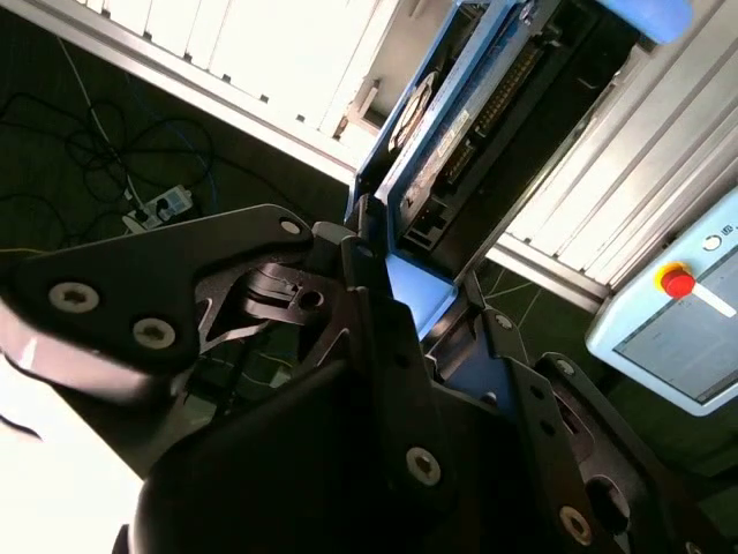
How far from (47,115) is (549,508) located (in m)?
1.613

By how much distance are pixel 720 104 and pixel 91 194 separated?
1525 mm

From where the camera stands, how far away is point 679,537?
0.272ft

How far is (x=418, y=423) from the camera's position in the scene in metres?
0.073

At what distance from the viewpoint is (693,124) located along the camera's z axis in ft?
1.434

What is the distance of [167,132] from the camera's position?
1293mm

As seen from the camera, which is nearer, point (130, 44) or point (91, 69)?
point (130, 44)

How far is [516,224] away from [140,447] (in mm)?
483

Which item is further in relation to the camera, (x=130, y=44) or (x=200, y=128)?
(x=200, y=128)

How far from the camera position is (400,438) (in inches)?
2.71

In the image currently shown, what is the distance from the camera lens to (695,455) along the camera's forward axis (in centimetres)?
180.6

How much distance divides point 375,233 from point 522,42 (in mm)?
64

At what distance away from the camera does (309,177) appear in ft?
4.382

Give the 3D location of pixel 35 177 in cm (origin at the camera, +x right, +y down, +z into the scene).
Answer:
(-100.9, -29.6, 137.0)

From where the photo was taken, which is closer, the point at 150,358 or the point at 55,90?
the point at 150,358

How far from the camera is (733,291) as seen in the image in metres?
0.490

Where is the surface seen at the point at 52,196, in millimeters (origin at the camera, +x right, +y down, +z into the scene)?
(-973, -241, 1394)

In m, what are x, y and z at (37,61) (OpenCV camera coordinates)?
(-0.893, -0.576, 1.221)

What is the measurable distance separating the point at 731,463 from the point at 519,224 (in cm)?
201.4

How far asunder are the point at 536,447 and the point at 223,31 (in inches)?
17.80

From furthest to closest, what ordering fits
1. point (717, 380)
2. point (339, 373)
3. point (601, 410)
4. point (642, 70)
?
point (717, 380) → point (642, 70) → point (601, 410) → point (339, 373)

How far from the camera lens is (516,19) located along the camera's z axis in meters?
0.120

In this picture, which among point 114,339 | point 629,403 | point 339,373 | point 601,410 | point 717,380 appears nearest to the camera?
point 114,339
